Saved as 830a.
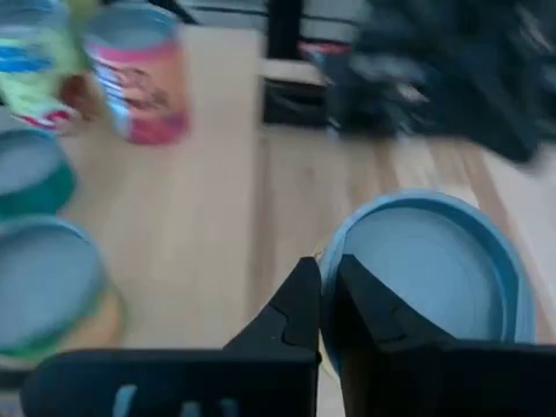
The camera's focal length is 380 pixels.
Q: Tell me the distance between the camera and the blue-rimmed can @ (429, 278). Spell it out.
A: Twelve centimetres
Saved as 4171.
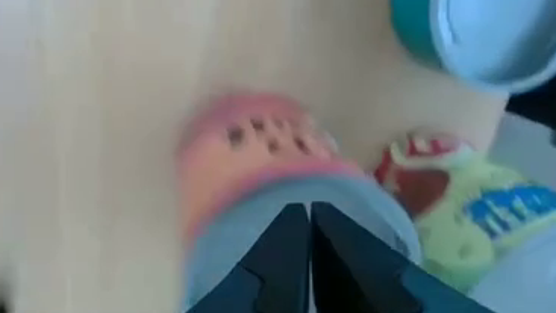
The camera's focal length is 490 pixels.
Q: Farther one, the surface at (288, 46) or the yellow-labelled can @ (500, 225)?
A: The surface at (288, 46)
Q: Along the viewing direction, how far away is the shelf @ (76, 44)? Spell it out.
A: Seventeen centimetres
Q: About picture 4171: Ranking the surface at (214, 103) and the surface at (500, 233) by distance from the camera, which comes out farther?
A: The surface at (214, 103)
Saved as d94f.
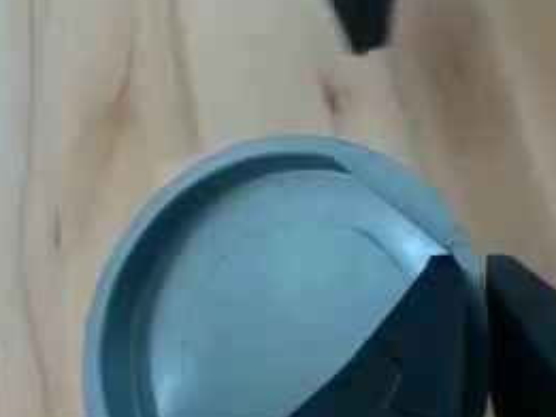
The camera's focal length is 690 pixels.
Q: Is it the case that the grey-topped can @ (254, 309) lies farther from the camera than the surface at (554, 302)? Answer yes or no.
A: Yes
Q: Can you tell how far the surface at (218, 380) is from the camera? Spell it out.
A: Twelve centimetres
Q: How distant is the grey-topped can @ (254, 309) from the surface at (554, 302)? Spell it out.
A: Five centimetres
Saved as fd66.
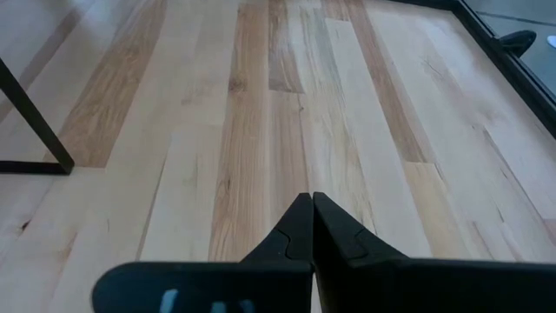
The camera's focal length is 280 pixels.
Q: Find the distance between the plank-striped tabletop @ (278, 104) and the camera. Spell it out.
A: Thirty centimetres
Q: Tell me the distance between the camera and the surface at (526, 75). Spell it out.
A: Forty centimetres
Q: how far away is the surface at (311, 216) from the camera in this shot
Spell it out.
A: Eight centimetres
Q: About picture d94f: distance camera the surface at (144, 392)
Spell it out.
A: Twelve centimetres
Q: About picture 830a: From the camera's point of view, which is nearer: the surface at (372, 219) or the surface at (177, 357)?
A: The surface at (177, 357)
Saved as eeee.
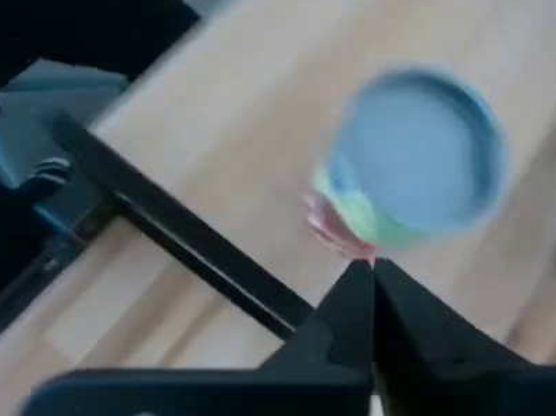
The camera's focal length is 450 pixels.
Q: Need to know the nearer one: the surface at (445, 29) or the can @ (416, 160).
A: The can @ (416, 160)
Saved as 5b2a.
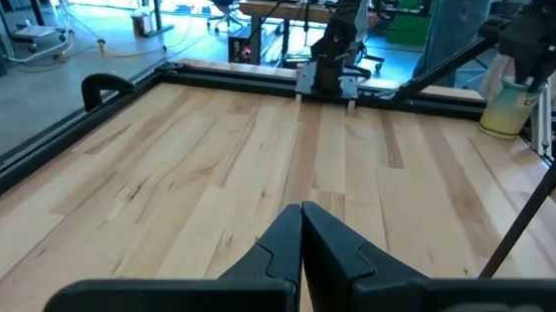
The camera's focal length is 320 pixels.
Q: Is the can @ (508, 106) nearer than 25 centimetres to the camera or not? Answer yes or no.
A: No
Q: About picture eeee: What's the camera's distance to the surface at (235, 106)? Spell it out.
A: Twenty-three centimetres
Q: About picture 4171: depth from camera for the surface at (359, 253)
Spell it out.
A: Eight centimetres
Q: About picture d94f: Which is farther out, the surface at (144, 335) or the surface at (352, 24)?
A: The surface at (352, 24)
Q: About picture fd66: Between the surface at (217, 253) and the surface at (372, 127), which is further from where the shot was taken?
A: The surface at (372, 127)
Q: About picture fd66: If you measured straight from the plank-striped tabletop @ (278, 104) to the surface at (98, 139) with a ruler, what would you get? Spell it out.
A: Seventeen centimetres
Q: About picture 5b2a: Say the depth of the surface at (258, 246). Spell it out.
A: Seven centimetres
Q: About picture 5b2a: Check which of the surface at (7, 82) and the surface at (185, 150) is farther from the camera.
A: The surface at (7, 82)
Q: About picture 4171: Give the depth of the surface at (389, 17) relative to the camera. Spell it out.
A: Twenty centimetres
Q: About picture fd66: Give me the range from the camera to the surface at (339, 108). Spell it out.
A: Thirty-one centimetres
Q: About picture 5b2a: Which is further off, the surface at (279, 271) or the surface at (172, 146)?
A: The surface at (172, 146)
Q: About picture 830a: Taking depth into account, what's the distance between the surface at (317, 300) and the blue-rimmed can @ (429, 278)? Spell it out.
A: Six centimetres
